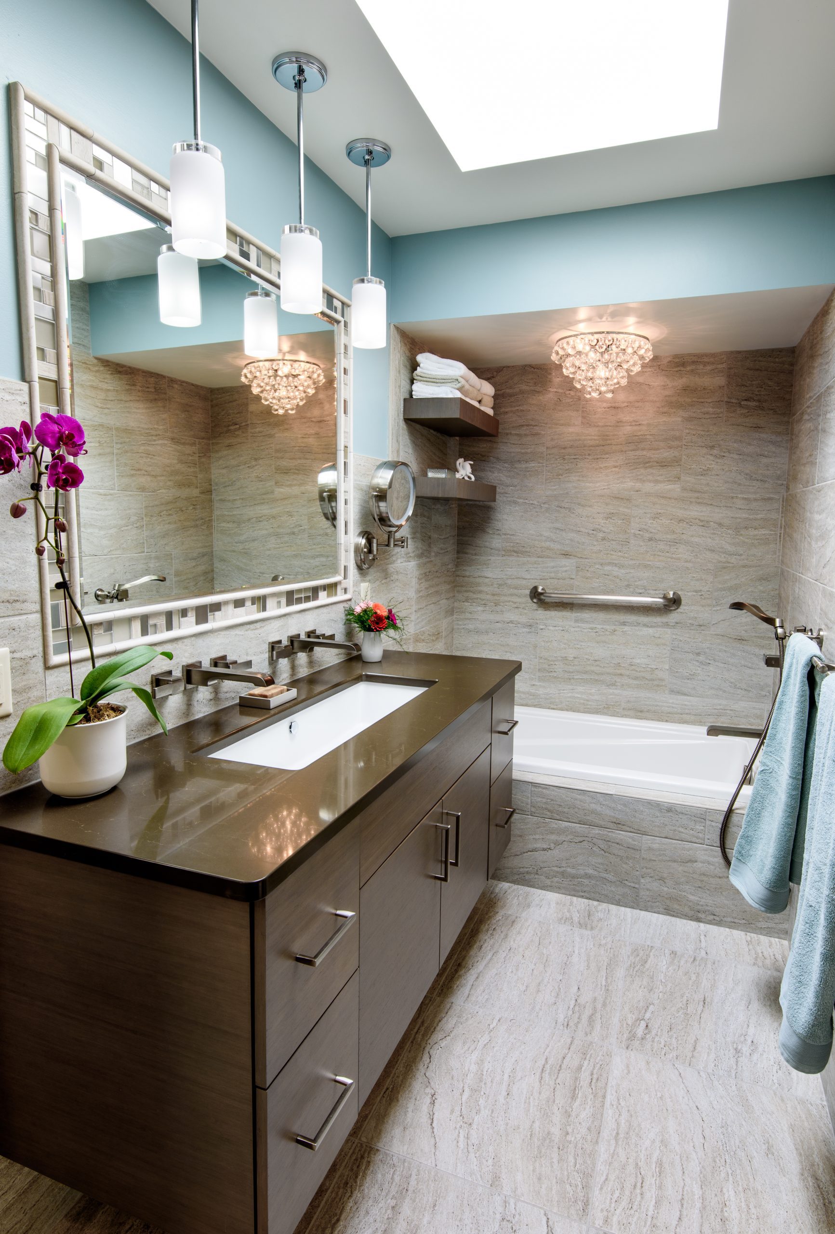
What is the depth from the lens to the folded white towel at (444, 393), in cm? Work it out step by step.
Edges: (411, 393), (476, 400)
True size parallel to the image plane ≈ 26.6 cm
Size in the image = √((476 - 411)² + (400 - 393)²) = 65 px
Focal length ≈ 690 px
Distance = focal length × true size / size in the image = 690 × 26.6 / 65 = 282.4 cm
